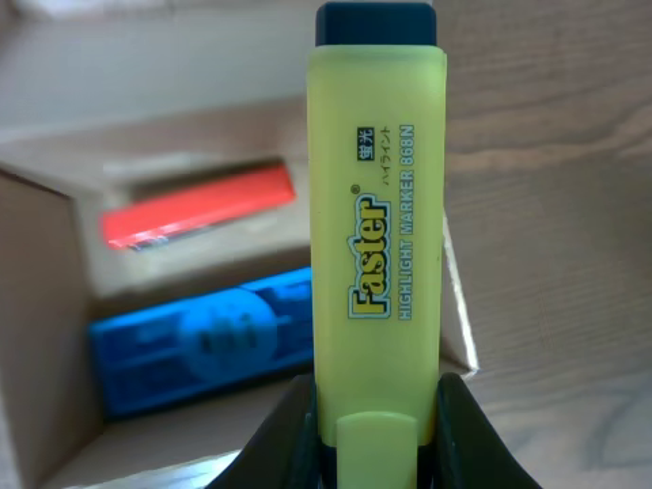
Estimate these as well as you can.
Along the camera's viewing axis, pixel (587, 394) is 30.3 centimeters out.
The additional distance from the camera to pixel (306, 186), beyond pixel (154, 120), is 10.1 centimeters.
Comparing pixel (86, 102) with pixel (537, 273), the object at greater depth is pixel (537, 273).
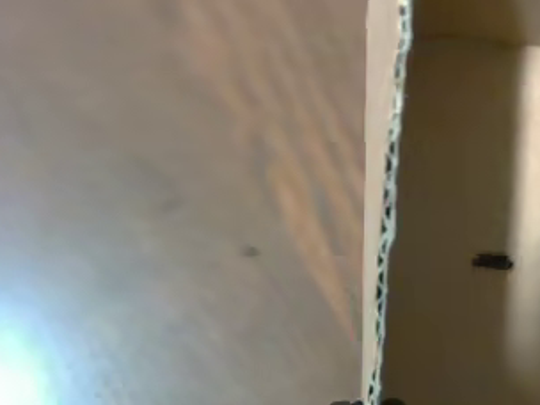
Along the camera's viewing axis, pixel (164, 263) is 24.6 centimeters out.
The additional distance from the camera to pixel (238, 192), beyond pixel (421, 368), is 9.1 centimeters.
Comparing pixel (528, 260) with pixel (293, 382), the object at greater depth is pixel (293, 382).
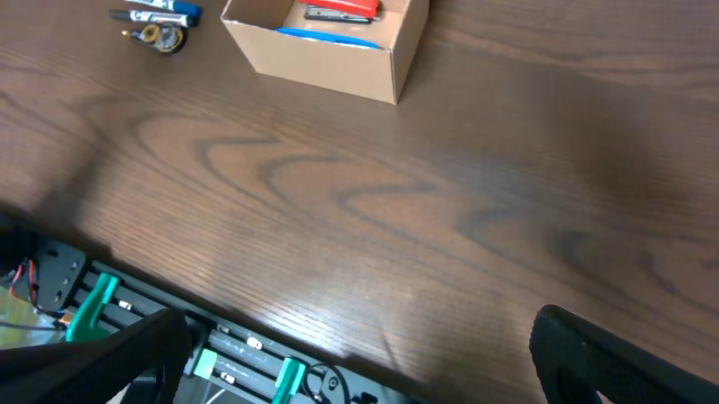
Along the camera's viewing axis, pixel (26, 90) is 52.6 centimeters out.
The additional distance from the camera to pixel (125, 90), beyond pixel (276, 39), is 11.7 centimeters.
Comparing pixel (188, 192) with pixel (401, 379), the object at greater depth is pixel (188, 192).
